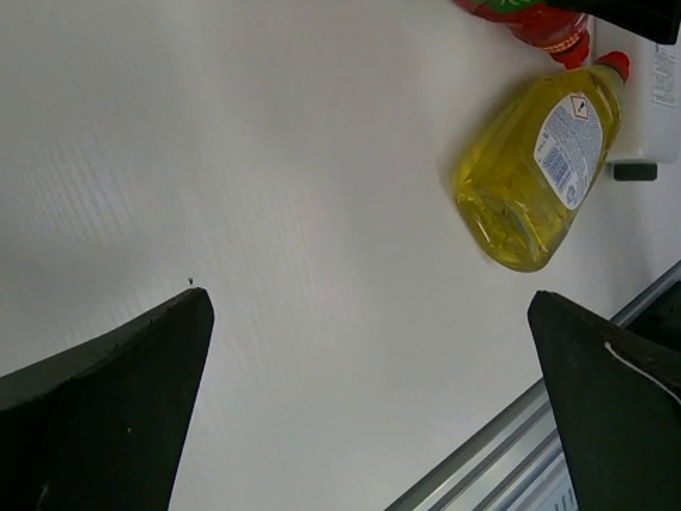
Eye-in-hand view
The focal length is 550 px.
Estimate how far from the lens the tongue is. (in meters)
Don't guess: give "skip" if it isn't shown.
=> skip
Camera-to-point column 408, row 13 range (meters)?
=> 0.330 m.
The yellow bottle — depth (meters)? Don't guess: give "skip" if it isn't shown.
=> 0.347 m.
